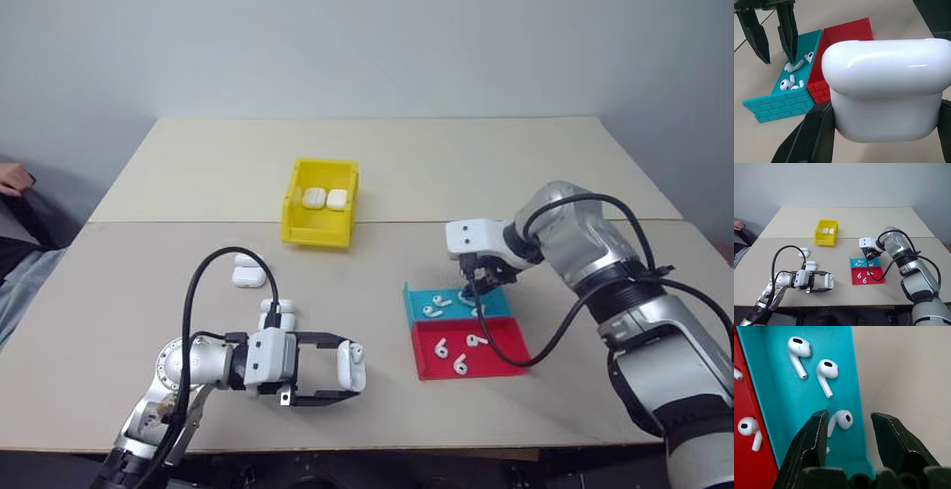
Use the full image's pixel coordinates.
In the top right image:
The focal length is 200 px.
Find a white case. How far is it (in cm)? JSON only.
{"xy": [890, 92], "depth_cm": 7.3}
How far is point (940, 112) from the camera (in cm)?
9.1
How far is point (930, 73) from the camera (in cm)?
7.0
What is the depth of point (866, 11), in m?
0.407
